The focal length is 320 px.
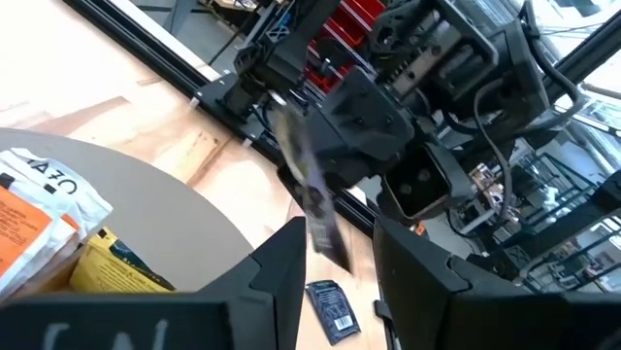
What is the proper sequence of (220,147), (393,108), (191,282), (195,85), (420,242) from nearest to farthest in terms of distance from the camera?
1. (420,242)
2. (393,108)
3. (191,282)
4. (220,147)
5. (195,85)

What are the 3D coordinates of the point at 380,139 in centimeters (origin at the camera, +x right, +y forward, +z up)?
(4.1, 19.3, 2.3)

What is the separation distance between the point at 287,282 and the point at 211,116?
502 mm

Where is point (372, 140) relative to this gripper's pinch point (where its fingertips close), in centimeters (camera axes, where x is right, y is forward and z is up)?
(2.6, 8.2, 4.2)

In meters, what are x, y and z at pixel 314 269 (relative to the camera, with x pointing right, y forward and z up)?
(0.002, 0.429, -0.125)

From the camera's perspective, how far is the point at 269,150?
554 mm

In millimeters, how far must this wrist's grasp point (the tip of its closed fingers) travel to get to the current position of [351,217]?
506

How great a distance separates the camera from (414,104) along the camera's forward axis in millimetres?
208

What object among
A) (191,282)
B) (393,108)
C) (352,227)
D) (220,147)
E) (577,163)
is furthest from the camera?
(577,163)

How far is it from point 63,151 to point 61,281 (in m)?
0.16

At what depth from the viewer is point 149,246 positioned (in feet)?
0.93

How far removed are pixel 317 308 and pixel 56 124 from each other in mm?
338

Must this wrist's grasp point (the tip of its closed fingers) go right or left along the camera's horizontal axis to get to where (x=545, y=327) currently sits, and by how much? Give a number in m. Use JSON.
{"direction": "right", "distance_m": 0.018}

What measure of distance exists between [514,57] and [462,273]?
20.4 centimetres

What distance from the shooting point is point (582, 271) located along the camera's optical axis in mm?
4203

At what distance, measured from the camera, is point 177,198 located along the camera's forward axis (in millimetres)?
347

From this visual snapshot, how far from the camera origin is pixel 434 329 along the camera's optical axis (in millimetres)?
65

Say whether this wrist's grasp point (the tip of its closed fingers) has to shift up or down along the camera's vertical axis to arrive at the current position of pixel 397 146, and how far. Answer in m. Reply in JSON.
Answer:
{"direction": "up", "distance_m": 0.039}

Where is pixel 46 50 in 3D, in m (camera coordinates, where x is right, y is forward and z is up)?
(-0.317, 0.370, 0.152)

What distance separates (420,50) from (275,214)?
1.057ft

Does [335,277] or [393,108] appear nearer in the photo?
[393,108]

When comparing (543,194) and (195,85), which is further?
(543,194)

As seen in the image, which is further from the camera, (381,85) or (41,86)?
(41,86)

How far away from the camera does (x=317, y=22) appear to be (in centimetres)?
46.3

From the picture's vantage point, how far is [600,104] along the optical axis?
3.99 m

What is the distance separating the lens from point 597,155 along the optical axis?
4086 mm

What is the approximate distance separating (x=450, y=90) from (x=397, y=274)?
0.14 m
